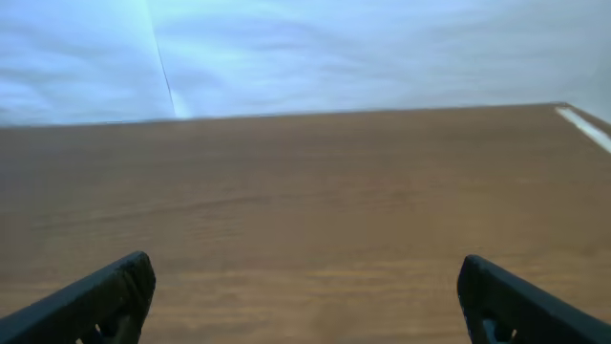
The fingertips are 170 mm off the table.
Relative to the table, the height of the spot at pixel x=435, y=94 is 28 mm.
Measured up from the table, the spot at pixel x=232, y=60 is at 109 mm.
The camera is 251 mm above the table.
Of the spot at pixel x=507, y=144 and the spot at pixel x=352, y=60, the spot at pixel x=507, y=144 is lower.
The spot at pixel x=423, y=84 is 49 mm above the table.
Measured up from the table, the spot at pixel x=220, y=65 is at 101 mm.
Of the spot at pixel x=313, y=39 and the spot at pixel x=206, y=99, the spot at pixel x=313, y=39 is higher.
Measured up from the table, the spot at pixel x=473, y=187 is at 0 mm.
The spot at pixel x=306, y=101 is 25 mm above the table.
